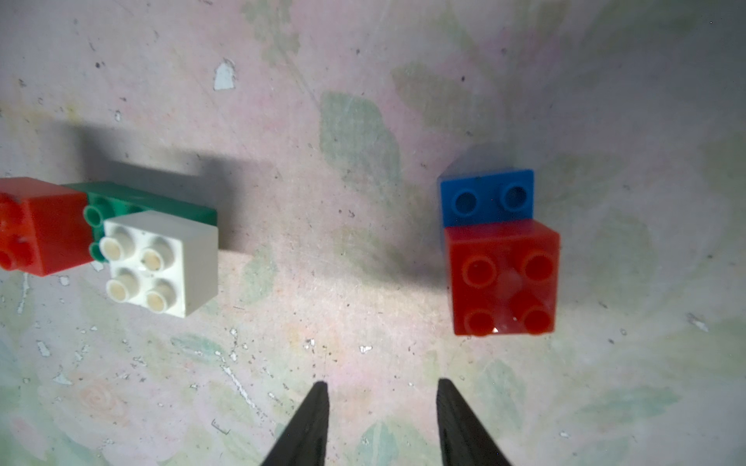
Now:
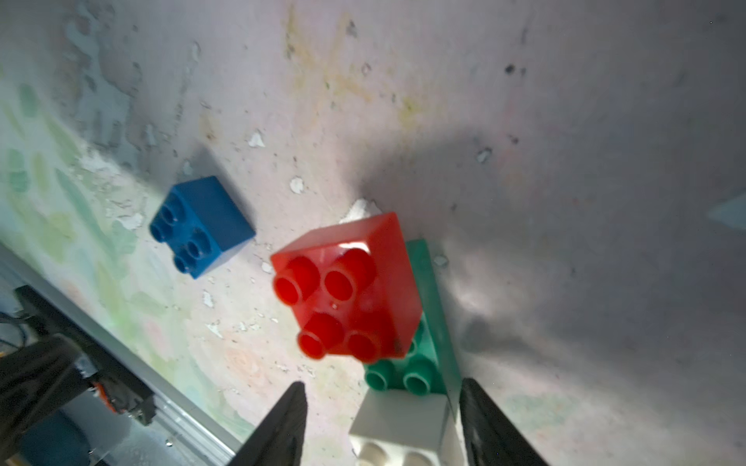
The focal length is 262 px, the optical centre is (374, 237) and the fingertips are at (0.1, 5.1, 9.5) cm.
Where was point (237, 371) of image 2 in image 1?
[99, 414]
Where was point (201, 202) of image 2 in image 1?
out of view
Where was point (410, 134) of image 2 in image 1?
[81, 125]
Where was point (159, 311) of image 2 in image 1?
[16, 398]
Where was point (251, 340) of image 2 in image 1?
[91, 366]
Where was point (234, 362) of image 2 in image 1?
[92, 404]
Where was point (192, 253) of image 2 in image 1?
out of view
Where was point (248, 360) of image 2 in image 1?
[99, 391]
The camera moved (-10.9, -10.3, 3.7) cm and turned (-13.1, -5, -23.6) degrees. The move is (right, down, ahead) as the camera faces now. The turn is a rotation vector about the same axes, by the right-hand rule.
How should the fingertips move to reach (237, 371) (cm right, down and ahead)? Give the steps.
Match in image 1: (99, 414)
Lens distortion: small
Without the rotation = (99, 414) rotated by (13.1, 5, 23.6) degrees = (130, 231)
Disparity in y = 231 − 371 = -140 px
Pixels from centre = 231 − 237 = -6 px
Depth = (focal length × move down − pixels from centre × move ahead) / disparity = (262 × (-10.3) − (-6) × 3.7) / (-140) = (-2698.6 − (-22.2)) / (-140) = -2676.4 / (-140) = 19.1 cm
Right of the camera ≈ -10.0 cm
Down from the camera ≈ 9.1 cm
From the fingertips = (right, down, depth) − fingertips = (-10.0, 9.1, 19.1) − (0.1, 5.1, 9.5) = (-10.1, 4.0, 9.6) cm
Is that point where the fingertips would close? no
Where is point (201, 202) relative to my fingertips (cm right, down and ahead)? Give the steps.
Match in image 1: out of view, so can't triangulate
Depth ≈ 11.3 cm
Right of the camera = (x − centre x) × depth / focal length = (201 − 374) × 11.3 / 262 = -7.5 cm
Down from the camera = (y − centre y) × depth / focal length = (202 − 237) × 11.3 / 262 = -1.5 cm
From the fingertips = (right, down, depth) − fingertips = (-7.5, -1.5, 11.3) − (0.1, 5.1, 9.5) = (-7.6, -6.6, 1.8) cm
Is that point where the fingertips would close? no
